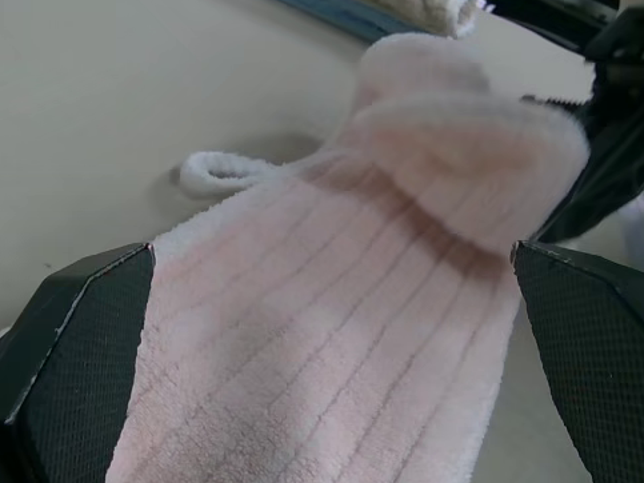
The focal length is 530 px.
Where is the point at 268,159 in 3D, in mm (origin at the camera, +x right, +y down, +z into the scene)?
(-24, -36, 231)

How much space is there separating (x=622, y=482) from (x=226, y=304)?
10.3cm

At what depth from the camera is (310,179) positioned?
0.20 metres

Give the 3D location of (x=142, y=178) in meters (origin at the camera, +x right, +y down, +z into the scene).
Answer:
(-0.069, -0.024, 0.196)

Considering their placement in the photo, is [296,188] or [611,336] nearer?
[611,336]

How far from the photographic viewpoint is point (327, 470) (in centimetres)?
13.1

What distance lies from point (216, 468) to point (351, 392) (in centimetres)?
4.3

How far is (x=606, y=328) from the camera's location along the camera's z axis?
7.7cm

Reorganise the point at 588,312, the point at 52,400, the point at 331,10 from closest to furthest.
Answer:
the point at 52,400 < the point at 588,312 < the point at 331,10

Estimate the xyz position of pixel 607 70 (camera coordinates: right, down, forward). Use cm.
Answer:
(10.7, -6.4, 19.9)

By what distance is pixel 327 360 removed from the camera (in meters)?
0.15

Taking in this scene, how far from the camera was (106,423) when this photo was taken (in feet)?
0.25

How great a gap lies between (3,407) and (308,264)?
0.12 m

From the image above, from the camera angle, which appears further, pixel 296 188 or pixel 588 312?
pixel 296 188

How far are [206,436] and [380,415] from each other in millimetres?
49

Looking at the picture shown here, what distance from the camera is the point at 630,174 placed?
0.597 feet

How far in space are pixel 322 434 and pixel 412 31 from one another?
1.125 feet

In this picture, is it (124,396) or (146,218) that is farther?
(146,218)

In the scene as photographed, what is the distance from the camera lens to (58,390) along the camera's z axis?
0.06 m

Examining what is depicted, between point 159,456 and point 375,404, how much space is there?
0.06 m

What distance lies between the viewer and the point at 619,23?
0.20 metres

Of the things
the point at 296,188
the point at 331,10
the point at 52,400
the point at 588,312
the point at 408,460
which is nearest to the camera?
the point at 52,400

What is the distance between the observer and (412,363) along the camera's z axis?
0.537 feet
